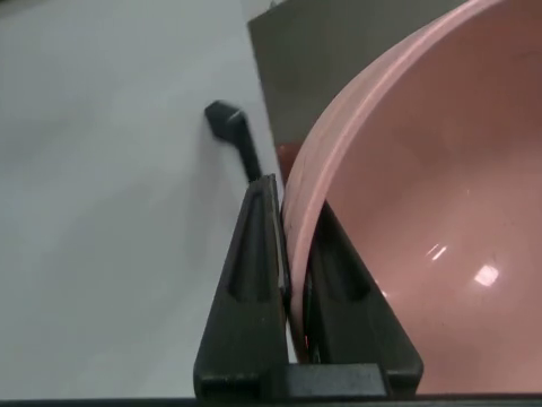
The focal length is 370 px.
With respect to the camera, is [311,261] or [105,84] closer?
[311,261]

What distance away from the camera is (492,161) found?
13.9cm

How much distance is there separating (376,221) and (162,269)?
138 mm

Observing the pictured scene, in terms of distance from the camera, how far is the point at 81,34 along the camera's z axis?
0.442ft

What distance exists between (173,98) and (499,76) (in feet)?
0.441

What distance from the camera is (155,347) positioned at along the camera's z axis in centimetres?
24.5

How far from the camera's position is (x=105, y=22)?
140 mm

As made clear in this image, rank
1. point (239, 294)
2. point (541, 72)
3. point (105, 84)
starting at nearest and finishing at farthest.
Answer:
point (239, 294) < point (541, 72) < point (105, 84)

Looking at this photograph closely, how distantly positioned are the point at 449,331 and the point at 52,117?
17.6 centimetres

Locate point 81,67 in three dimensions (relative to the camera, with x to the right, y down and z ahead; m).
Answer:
(-0.074, -0.053, 0.139)

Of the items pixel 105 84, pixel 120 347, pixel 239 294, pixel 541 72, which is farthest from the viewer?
pixel 120 347

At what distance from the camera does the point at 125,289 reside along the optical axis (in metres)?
0.205

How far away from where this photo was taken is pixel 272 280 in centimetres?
7.9

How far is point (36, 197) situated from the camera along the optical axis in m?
0.146

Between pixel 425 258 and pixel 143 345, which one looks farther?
pixel 143 345

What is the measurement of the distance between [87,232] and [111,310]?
0.056m

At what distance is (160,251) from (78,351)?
69 millimetres

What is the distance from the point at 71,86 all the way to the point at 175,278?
0.134 m

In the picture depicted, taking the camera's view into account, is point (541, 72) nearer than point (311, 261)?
No

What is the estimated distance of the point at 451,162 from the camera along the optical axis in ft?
0.451

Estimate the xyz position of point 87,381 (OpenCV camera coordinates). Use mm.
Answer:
(-108, 105, 209)

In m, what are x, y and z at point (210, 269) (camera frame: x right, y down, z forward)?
(-0.043, 0.047, 0.259)

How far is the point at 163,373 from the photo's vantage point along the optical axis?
265mm
